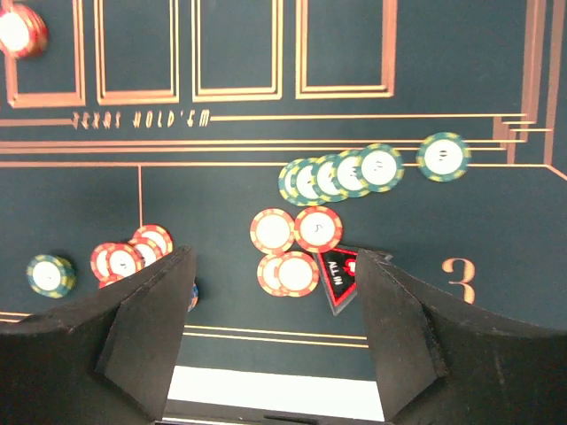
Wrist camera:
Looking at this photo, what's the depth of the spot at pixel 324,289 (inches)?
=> Approximately 12.0 in.
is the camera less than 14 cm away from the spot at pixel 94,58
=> Nope.
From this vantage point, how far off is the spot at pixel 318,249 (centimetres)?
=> Approximately 28.8 cm.
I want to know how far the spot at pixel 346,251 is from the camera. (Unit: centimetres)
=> Approximately 29.3 cm.
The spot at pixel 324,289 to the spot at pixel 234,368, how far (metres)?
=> Approximately 0.115 m.
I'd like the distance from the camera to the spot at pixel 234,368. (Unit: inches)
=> Approximately 12.7 in.
